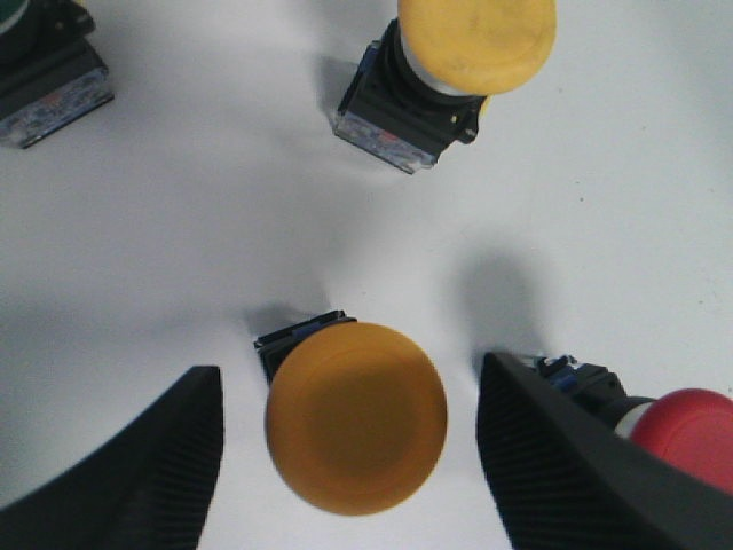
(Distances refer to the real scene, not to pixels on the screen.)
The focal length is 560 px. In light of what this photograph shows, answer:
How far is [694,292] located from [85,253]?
23.9cm

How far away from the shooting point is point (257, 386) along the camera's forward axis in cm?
19.7

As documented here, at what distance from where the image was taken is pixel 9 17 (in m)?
0.127

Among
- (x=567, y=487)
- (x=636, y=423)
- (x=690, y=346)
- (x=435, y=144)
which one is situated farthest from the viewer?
(x=690, y=346)

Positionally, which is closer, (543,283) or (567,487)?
(567,487)

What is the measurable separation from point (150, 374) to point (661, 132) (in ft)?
0.745

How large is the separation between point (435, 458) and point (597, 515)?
0.189 feet

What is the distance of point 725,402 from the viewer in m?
0.148

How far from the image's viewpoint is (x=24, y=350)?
18.2 centimetres

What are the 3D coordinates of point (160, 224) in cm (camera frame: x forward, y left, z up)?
(19.5, 7.1, 0.9)

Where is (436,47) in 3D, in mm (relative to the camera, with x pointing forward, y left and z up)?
(141, -18, 51)

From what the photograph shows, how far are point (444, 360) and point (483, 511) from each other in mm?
57

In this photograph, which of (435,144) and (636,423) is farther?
(435,144)

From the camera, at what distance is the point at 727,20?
259 mm

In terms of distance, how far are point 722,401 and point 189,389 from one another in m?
0.134

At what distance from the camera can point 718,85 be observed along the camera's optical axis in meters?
0.254

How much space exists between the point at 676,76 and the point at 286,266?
0.190m

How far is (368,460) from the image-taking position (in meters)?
0.123

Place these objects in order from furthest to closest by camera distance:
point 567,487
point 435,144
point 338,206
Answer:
1. point 338,206
2. point 435,144
3. point 567,487

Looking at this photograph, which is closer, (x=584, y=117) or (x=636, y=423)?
(x=636, y=423)

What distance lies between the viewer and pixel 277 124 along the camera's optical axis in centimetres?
20.7

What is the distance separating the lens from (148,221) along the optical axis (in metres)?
0.194

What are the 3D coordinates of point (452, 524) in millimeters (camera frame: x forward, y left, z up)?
(208, -32, -101)
